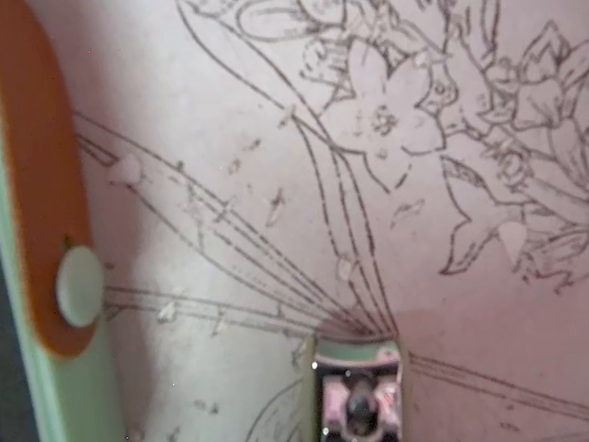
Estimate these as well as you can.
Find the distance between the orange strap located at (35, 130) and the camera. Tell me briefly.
I'd say 7.7 cm.
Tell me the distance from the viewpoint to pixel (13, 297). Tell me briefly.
I'd estimate 7.6 cm.
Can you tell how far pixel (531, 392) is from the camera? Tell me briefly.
Maybe 9.5 cm.
